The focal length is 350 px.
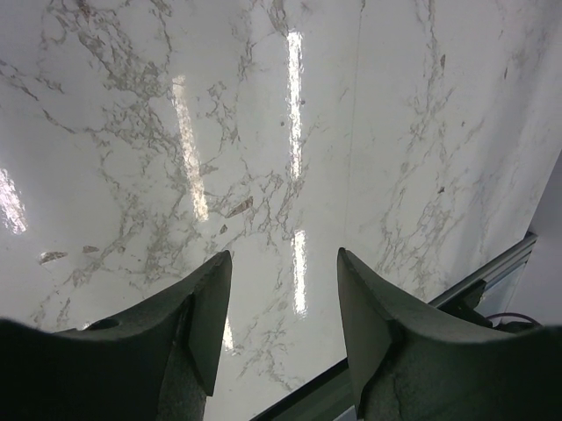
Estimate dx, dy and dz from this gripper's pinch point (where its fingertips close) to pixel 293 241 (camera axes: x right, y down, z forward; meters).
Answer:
(0.009, 0.009, 0.170)

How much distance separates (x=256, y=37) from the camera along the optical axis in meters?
0.216

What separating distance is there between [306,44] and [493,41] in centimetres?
24.4

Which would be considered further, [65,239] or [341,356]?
[341,356]

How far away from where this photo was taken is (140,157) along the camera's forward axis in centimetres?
20.9

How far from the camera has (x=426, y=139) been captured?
365 millimetres

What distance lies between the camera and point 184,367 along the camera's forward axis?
80 millimetres

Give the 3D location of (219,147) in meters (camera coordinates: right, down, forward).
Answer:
(-0.045, -0.044, 0.236)

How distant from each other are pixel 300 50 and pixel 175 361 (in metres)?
0.221

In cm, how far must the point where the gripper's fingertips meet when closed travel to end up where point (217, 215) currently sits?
12.2

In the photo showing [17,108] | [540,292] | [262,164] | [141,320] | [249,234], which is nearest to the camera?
[141,320]

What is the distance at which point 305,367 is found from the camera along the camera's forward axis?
437mm

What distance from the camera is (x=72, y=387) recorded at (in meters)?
0.044

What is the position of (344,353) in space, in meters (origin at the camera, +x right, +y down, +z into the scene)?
(0.083, 0.198, 0.482)

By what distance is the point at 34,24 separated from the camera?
6.18 inches

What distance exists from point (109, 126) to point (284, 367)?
1.098 ft

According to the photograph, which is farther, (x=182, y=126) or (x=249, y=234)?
(x=249, y=234)

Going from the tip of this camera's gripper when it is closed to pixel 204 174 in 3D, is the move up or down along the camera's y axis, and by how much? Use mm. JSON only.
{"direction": "up", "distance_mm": 44}

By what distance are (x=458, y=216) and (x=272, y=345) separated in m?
0.318

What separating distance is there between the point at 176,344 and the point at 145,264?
187 mm

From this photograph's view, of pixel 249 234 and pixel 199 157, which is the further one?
pixel 249 234

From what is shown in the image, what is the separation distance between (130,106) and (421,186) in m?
0.323

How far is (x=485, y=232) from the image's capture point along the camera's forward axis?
0.576 metres

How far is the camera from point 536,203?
0.661m

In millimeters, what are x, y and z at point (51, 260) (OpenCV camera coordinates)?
(-142, 29, 207)

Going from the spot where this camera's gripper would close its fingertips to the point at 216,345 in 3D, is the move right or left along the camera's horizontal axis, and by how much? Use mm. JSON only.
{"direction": "left", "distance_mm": 22}

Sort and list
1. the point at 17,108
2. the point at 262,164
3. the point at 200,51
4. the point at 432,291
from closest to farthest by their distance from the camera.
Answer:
the point at 17,108 < the point at 200,51 < the point at 262,164 < the point at 432,291
